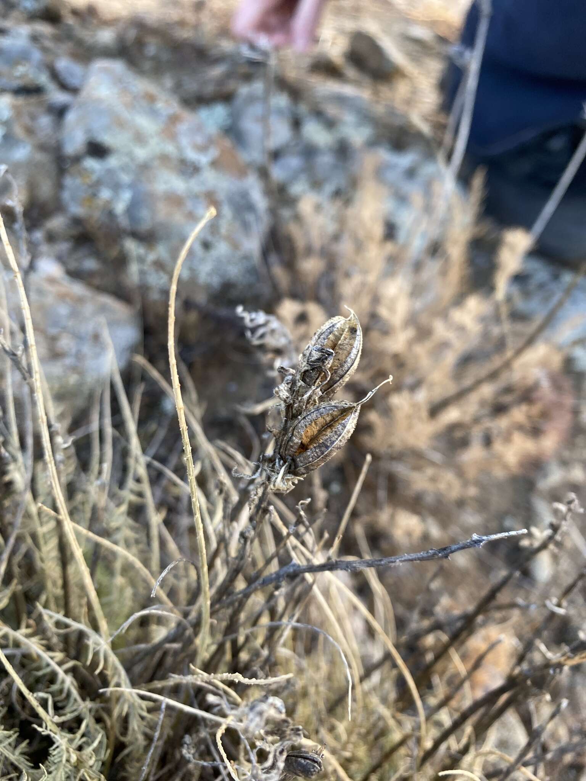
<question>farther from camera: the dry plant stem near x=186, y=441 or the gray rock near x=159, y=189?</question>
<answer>The gray rock.</answer>
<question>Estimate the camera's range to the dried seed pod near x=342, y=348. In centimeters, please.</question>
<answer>~13.6 centimeters.</answer>
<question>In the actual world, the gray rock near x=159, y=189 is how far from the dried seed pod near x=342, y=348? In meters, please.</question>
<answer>~0.306 meters.</answer>
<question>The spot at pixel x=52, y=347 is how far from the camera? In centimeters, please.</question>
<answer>~33.6 centimeters.</answer>
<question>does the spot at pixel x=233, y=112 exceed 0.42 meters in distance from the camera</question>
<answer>Yes.</answer>
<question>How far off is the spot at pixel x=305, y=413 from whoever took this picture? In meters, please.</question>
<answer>~0.133 meters.</answer>
